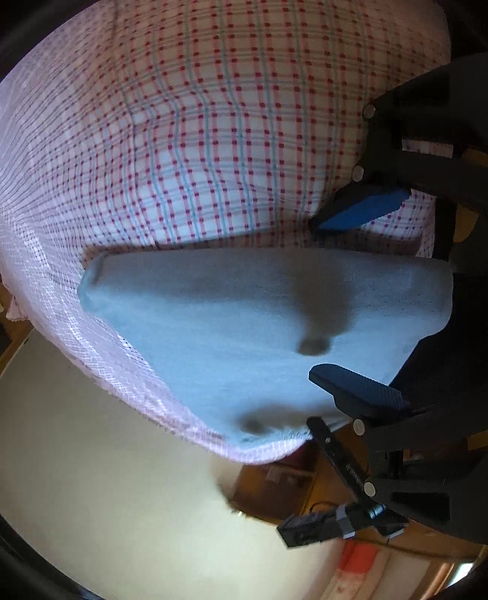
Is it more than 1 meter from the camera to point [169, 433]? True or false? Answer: true
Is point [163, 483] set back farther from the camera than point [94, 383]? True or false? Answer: false
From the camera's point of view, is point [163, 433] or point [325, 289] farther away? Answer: Point [163, 433] sits farther back.
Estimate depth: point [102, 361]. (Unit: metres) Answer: Close to 0.29 meters.
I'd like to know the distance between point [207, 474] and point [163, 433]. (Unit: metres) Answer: I'd say 0.45 meters.
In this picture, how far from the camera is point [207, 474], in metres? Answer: I'd say 1.25 meters.
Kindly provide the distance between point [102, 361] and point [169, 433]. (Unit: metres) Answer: The distance is about 1.49 meters.
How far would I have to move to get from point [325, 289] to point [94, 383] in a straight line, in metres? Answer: Approximately 2.25 meters.
